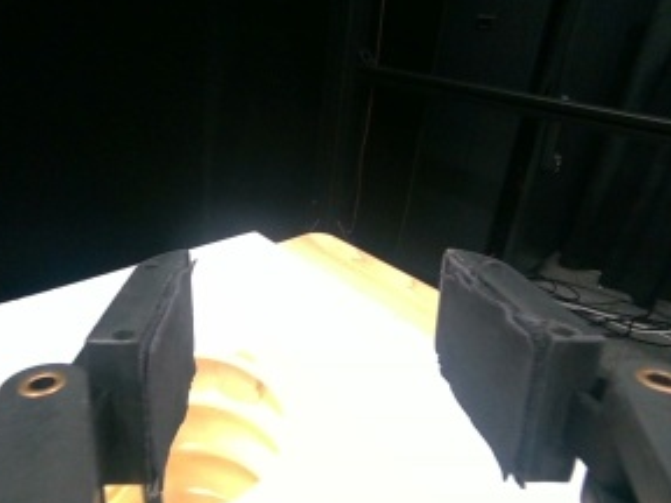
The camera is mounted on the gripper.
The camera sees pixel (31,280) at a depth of 103 cm.
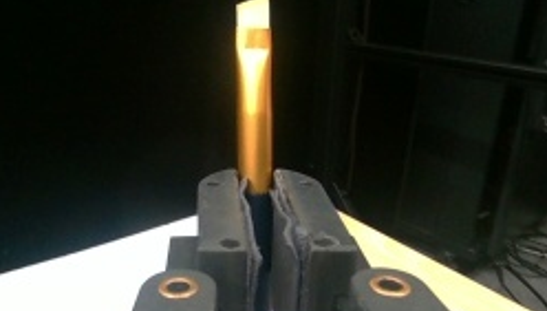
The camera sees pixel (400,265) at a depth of 54 cm.
